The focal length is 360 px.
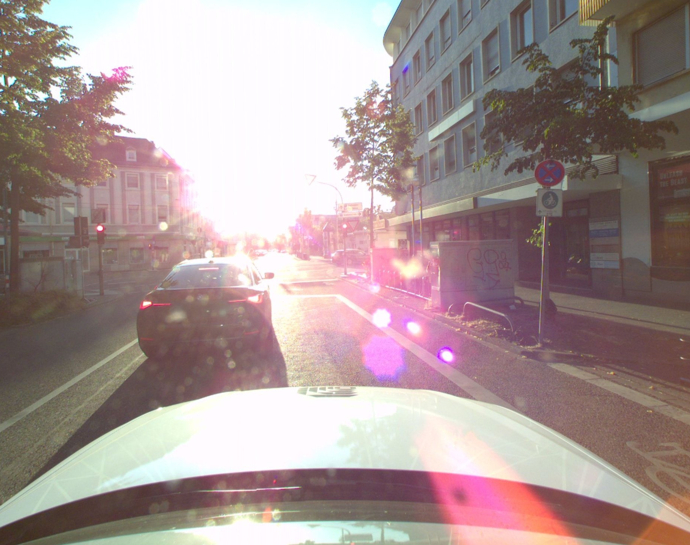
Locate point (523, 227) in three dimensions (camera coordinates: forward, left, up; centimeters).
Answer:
(1363, -646, 164)

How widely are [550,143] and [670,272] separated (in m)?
5.29

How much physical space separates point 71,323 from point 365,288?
9544 mm

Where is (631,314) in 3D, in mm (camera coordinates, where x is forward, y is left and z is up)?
(7626, -5615, -803)

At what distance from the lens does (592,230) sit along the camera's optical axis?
10571 millimetres

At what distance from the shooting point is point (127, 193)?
121 feet

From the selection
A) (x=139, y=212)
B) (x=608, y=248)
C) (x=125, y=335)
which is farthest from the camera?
(x=139, y=212)

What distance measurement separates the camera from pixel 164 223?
39.3m

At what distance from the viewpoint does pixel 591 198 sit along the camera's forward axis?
34.6ft

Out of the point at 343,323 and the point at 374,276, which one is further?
the point at 374,276

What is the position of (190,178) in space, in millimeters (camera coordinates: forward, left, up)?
(44328, 19837, 11841)

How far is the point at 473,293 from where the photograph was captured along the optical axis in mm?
9251

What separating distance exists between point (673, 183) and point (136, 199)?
42.0 metres

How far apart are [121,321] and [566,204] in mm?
14990

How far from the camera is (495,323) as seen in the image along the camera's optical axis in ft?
22.8

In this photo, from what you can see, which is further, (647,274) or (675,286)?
(647,274)

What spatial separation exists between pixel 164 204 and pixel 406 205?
1131 inches

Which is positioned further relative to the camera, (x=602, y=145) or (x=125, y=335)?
(x=125, y=335)

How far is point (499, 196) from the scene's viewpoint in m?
12.1

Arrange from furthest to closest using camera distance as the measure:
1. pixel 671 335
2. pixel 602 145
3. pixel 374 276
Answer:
1. pixel 374 276
2. pixel 671 335
3. pixel 602 145

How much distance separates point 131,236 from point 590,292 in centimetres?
3973

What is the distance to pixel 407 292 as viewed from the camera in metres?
11.7

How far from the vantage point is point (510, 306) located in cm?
923
